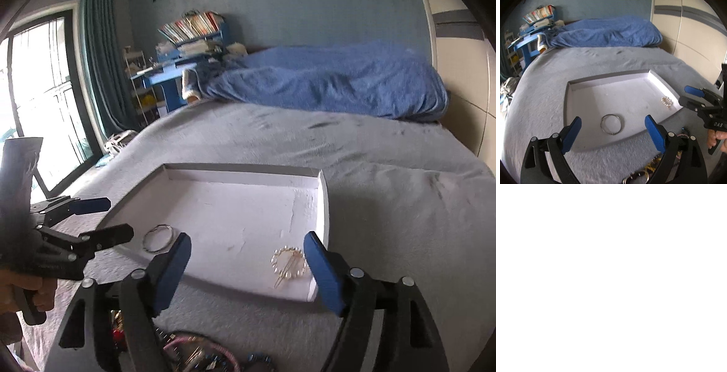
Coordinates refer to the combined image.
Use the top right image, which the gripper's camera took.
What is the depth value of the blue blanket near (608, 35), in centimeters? approximately 73.3 cm
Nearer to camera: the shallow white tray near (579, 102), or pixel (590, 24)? the shallow white tray near (579, 102)
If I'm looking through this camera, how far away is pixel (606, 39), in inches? approximately 29.4 in
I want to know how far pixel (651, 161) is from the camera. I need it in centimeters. approximately 12.0 cm
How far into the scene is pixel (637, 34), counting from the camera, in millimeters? approximately 756 mm
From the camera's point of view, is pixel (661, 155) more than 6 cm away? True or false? true
